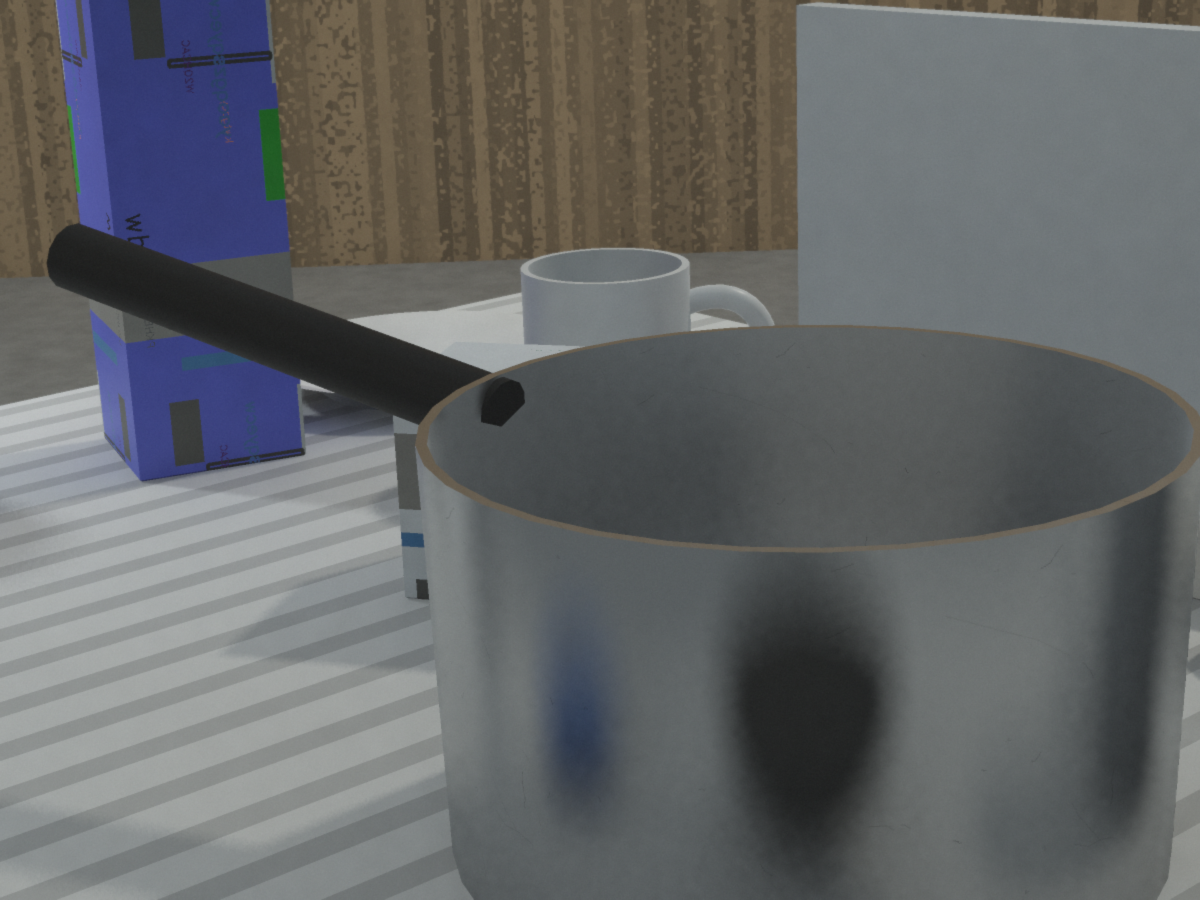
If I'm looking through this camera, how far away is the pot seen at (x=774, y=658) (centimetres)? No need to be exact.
45
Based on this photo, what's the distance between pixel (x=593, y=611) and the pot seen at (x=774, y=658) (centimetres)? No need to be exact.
4
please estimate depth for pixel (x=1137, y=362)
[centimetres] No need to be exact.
117
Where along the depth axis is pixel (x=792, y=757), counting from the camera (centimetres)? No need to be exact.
45
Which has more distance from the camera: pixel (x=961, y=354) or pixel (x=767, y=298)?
pixel (x=767, y=298)
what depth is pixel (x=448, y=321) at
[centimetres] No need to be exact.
108
